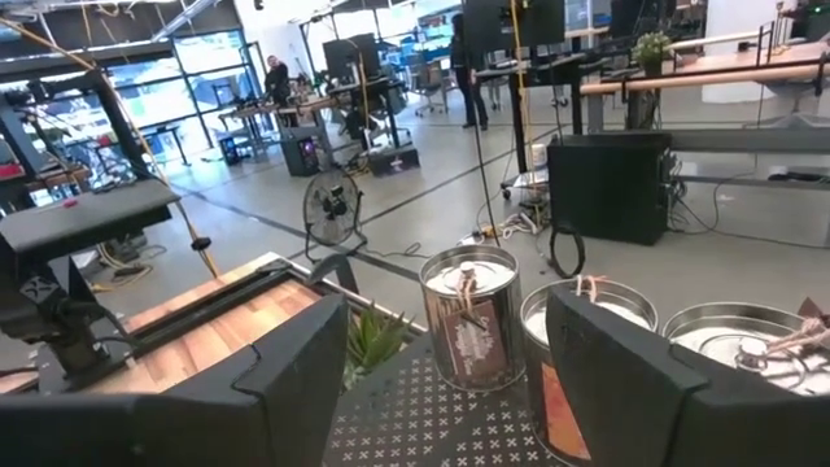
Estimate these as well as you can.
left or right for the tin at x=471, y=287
right

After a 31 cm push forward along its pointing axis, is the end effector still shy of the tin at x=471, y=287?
nope

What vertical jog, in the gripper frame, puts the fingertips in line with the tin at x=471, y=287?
down by 8.1 cm

